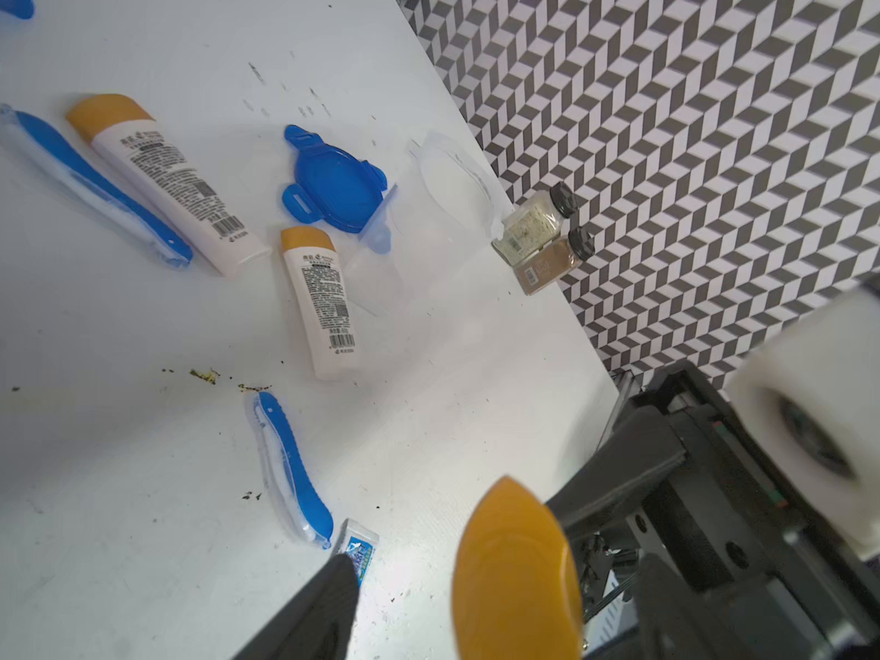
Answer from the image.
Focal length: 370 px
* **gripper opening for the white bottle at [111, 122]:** 0.04 metres
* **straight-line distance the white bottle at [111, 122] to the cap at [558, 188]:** 0.42 metres
